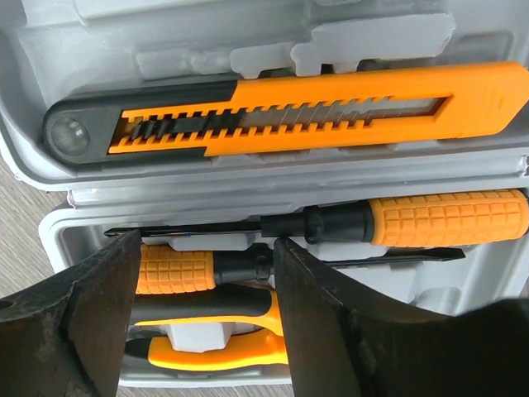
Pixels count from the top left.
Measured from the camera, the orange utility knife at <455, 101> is 11.0 centimeters away.
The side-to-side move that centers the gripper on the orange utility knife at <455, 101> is 7.8 centimeters to the right.
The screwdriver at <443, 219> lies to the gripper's right.
